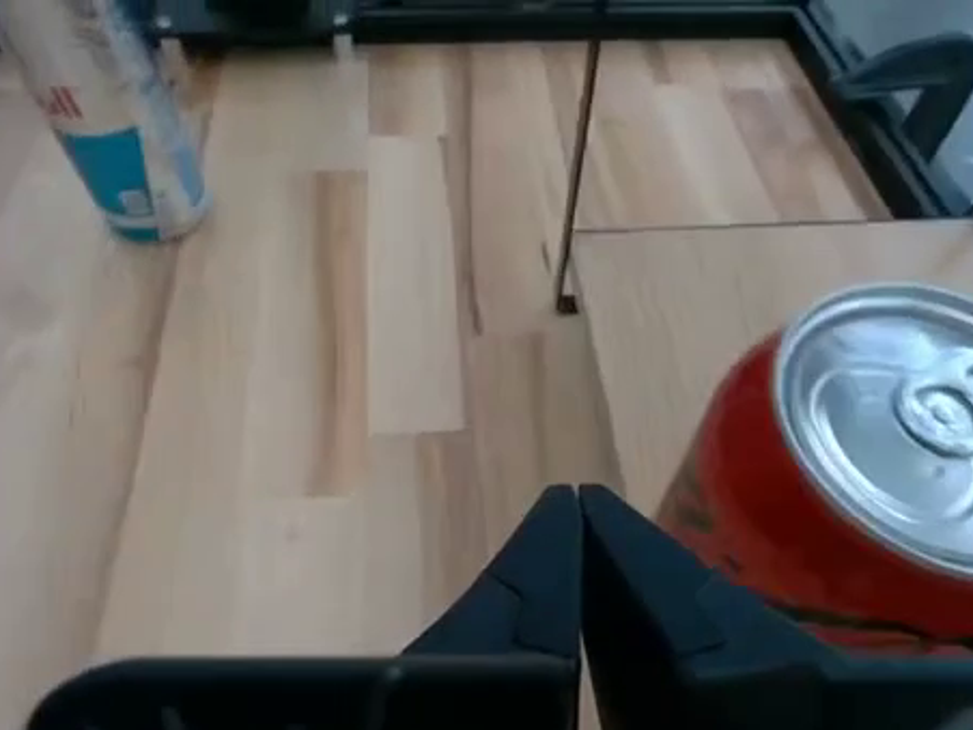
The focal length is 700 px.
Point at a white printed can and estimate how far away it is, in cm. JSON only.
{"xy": [76, 46], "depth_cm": 27.0}
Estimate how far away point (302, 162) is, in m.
0.394
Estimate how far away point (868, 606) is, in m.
0.103
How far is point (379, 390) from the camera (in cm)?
30.9
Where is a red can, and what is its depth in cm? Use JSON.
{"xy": [898, 492], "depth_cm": 10.2}
